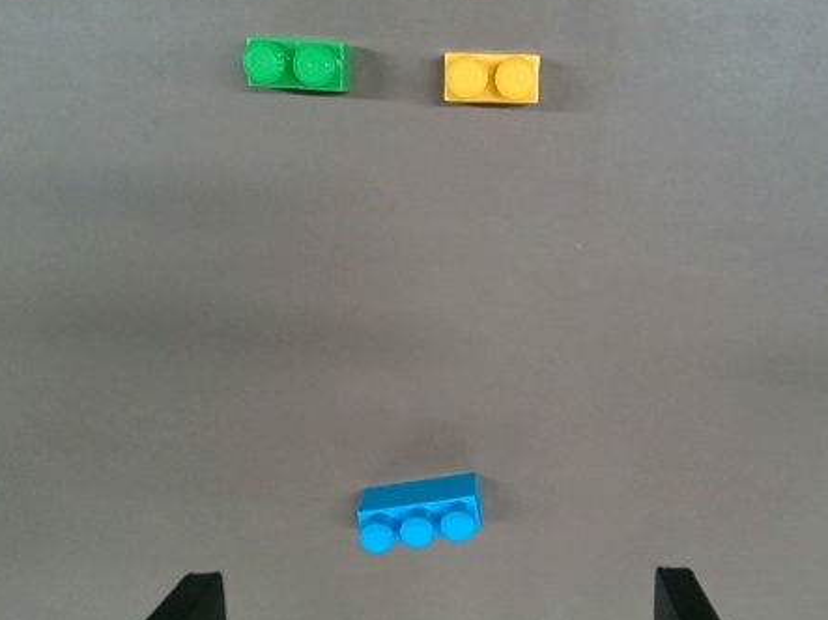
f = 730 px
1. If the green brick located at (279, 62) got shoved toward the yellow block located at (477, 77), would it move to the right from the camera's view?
Yes
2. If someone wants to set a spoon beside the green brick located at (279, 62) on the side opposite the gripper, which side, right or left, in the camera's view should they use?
Left
